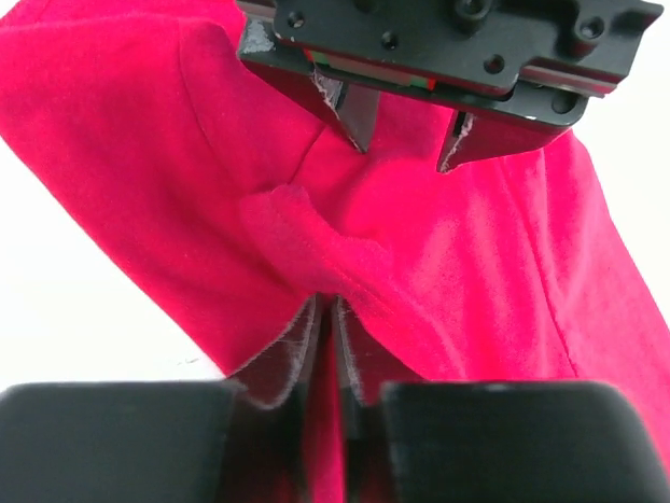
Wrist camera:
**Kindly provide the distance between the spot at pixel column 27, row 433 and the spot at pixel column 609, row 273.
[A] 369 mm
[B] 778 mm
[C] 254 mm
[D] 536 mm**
[C] 254 mm

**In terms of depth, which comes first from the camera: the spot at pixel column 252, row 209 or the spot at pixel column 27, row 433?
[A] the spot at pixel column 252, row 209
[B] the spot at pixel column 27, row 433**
[B] the spot at pixel column 27, row 433

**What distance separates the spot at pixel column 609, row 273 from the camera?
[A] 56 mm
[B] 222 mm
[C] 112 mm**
[B] 222 mm

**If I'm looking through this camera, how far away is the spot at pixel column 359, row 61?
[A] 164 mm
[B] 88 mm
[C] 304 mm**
[B] 88 mm

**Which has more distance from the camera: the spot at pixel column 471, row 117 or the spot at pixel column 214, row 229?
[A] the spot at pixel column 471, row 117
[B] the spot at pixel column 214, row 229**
[B] the spot at pixel column 214, row 229

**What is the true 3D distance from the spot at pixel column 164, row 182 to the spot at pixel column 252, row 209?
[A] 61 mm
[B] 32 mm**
[B] 32 mm

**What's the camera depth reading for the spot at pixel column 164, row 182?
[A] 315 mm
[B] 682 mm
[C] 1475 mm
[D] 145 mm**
[D] 145 mm

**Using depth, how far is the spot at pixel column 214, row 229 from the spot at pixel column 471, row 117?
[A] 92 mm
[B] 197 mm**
[A] 92 mm

